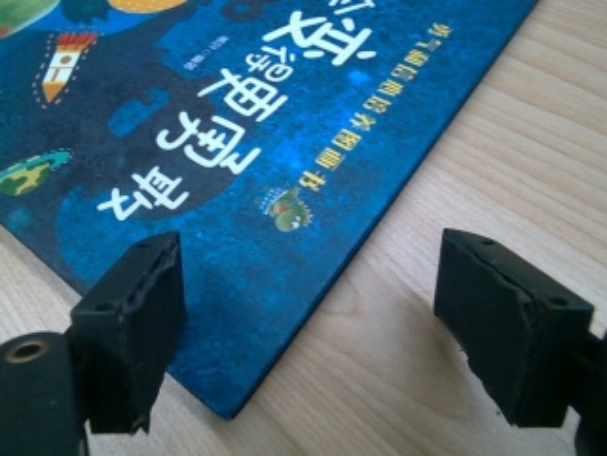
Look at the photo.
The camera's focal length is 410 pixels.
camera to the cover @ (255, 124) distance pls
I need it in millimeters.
Measured from the camera, the cover @ (255, 124) is 138mm away.
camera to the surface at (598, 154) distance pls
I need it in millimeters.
Measured from the camera, the surface at (598, 154) is 137mm away.
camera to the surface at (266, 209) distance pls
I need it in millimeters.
Measured from the camera, the surface at (266, 209) is 122mm away.
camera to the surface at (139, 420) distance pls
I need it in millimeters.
Measured from the camera, the surface at (139, 420) is 66mm away.
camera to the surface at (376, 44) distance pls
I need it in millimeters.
Measured from the camera, the surface at (376, 44) is 157mm away.
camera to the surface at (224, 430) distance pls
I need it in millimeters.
Measured from the camera, the surface at (224, 430) is 97mm away.
